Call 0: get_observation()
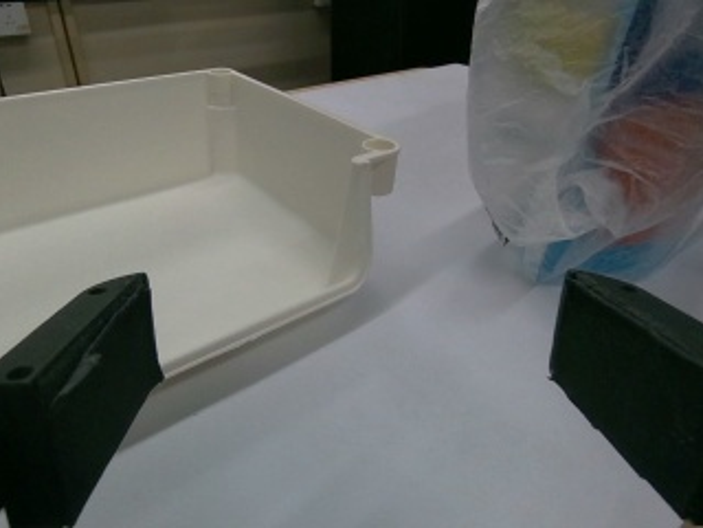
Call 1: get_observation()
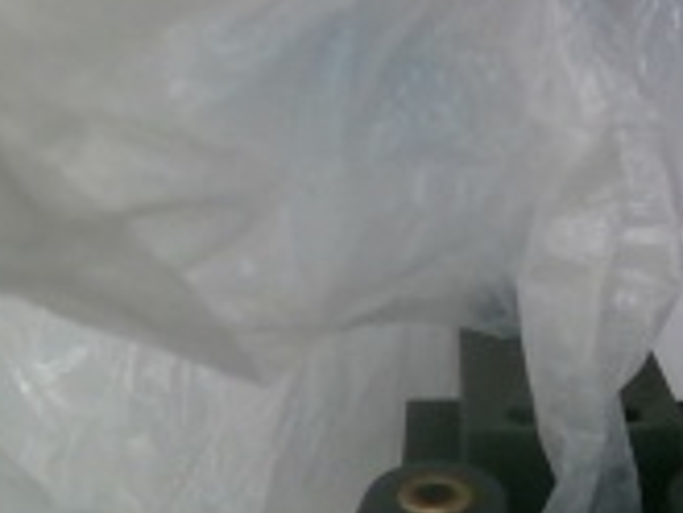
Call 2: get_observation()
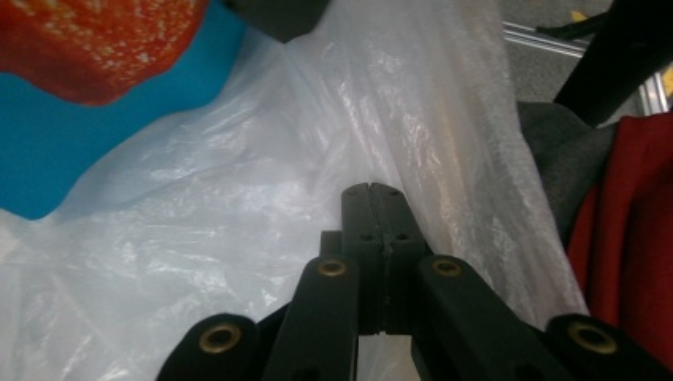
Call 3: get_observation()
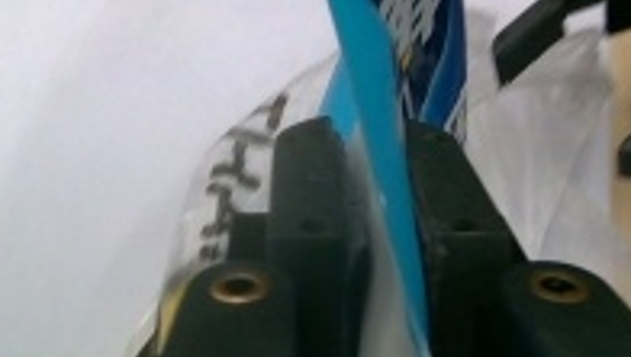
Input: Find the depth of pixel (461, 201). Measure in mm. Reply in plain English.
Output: In camera coordinates, pixel (461, 201) has a depth of 84 millimetres.
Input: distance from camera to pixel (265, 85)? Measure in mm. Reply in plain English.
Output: From the lens, pixel (265, 85) is about 412 millimetres away.
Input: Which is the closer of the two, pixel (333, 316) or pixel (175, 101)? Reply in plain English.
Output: Of pixel (333, 316) and pixel (175, 101), nearest the camera position is pixel (333, 316).
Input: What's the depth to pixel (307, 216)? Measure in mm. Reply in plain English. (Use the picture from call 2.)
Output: Pixel (307, 216) lies at roughly 102 millimetres from the camera.
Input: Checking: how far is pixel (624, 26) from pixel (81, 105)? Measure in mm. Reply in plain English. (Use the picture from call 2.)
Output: Pixel (81, 105) lies at a distance from pixel (624, 26) of about 396 millimetres.
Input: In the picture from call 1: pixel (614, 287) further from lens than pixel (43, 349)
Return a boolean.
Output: false
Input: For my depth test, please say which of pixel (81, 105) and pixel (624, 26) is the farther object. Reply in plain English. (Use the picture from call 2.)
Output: Comparing how far pixel (81, 105) and pixel (624, 26) are from the camera, the farther is pixel (624, 26).
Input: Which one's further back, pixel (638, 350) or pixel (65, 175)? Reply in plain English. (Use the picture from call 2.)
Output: Ranking pixel (638, 350) and pixel (65, 175) by depth, the farther comes out as pixel (65, 175).
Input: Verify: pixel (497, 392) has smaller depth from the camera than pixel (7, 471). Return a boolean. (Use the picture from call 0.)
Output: false
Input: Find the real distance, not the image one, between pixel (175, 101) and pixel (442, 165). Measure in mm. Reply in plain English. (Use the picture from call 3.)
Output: distance from pixel (175, 101) to pixel (442, 165) is roughly 324 millimetres
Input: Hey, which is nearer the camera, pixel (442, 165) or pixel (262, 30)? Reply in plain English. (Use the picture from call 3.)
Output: Pixel (442, 165) and pixel (262, 30) differ in depth, and the closer of them is pixel (442, 165).
